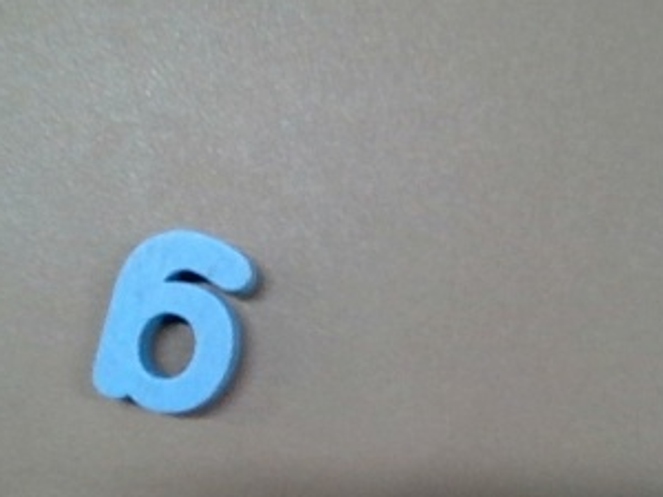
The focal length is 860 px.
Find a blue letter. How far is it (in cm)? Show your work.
Pixel: (151, 294)
Opposite edges: (154, 408), (200, 235)
Span in pixels = √((200 − 154)² + (408 − 235)²) = 179 px
Real span ≈ 3.2 cm
Depth = focal length × real span ÷ span in pixels = 860 × 3.2 ÷ 179 = 15.4 cm
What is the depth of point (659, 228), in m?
0.159
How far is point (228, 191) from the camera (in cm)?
16.3
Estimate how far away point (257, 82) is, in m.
0.164
